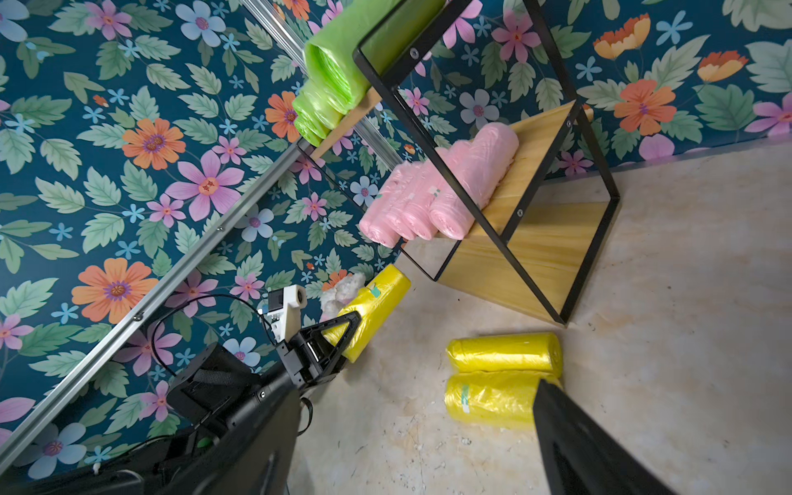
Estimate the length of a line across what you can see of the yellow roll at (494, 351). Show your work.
Physical size ≈ 14.5 cm
Opposite edges: (446, 349), (562, 355)
Size in pixels = √((562 - 446)² + (355 - 349)²) = 116 px
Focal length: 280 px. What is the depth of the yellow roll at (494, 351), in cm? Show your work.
Depth = focal length × physical size / size in pixels = 280 × 14.5 / 116 = 35.0 cm
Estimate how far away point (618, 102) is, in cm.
42.0
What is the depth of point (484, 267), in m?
0.518
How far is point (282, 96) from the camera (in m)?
0.697
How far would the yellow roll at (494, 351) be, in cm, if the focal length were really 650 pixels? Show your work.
Depth = focal length × physical size / size in pixels = 650 × 14.5 / 116 = 81.2 cm
